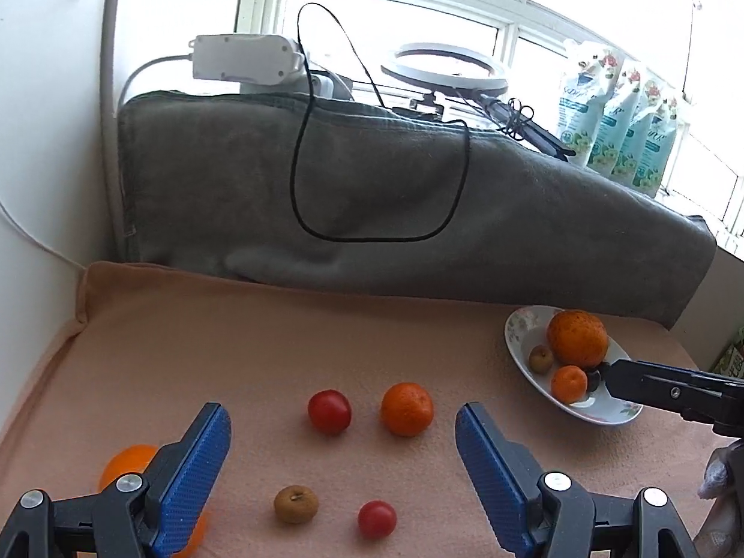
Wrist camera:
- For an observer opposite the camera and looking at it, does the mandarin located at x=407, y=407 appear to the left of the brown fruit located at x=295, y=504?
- Yes
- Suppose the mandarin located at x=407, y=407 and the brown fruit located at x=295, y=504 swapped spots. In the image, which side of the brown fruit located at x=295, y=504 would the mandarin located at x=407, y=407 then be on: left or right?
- Left
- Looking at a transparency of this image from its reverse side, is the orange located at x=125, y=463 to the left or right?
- Right
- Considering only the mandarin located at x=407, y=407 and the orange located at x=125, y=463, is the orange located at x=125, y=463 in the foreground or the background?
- The foreground
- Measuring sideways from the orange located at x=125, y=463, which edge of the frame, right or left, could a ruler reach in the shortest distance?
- Left
